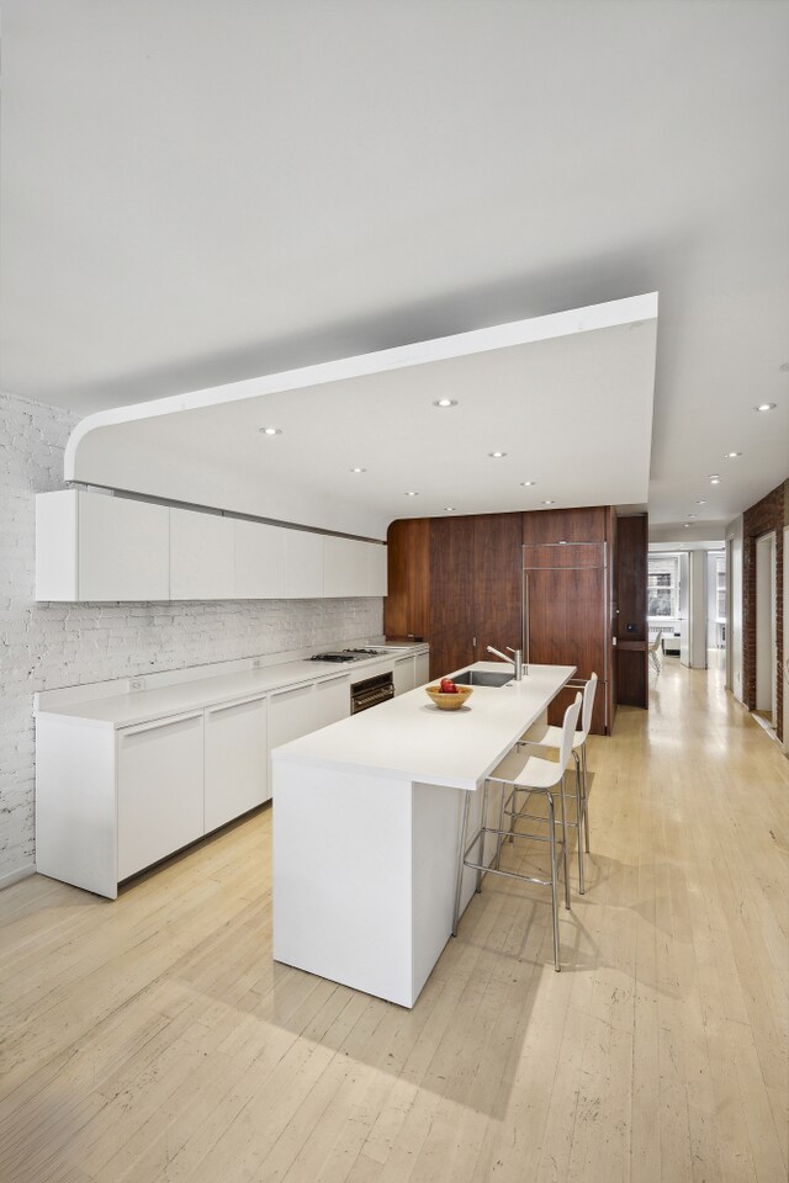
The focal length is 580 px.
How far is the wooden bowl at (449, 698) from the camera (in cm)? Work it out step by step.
Edge pixels: (425, 691), (473, 691)
Real size ~ 25.3 cm
Size in pixels = 473 - 425 = 48 px
Depth = focal length * real size / size in pixels = 580 * 25.3 / 48 = 305.7 cm
